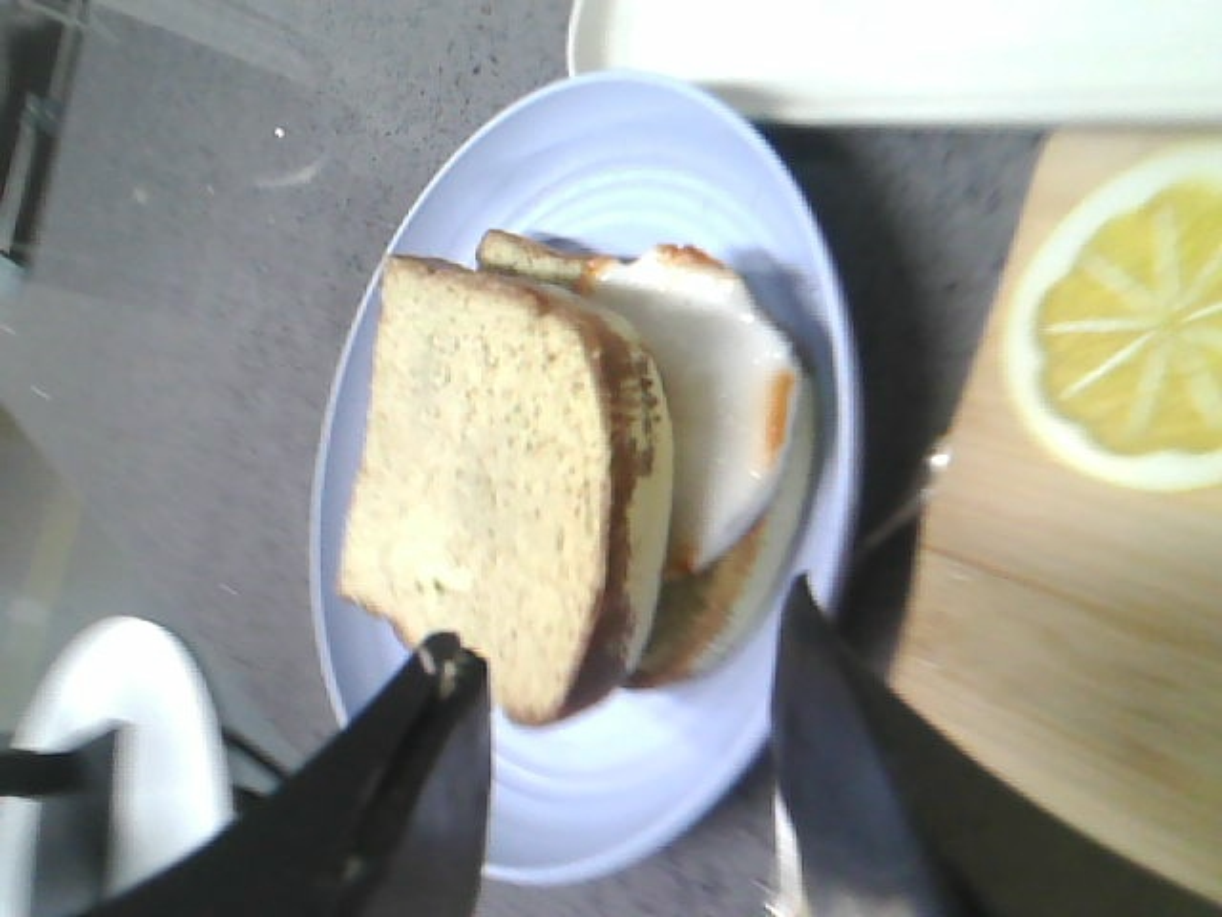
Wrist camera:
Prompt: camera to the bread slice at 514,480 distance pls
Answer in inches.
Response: 8.4 inches.

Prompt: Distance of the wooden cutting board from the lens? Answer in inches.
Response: 6.5 inches.

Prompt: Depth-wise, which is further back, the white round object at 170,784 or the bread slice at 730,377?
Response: The white round object.

